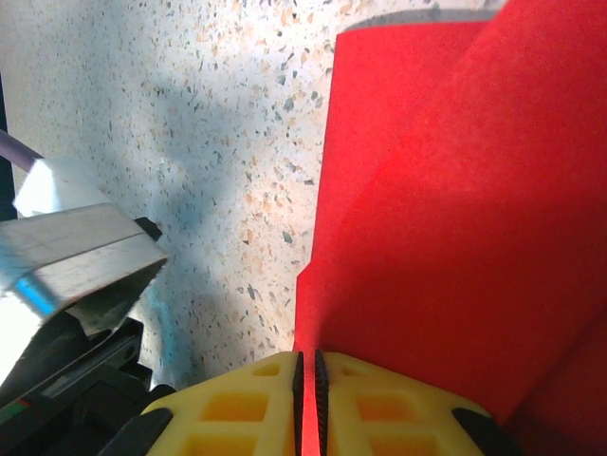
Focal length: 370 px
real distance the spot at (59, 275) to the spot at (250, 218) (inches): 2
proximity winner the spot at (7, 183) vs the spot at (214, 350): spot at (214, 350)
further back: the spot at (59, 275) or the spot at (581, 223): spot at (59, 275)
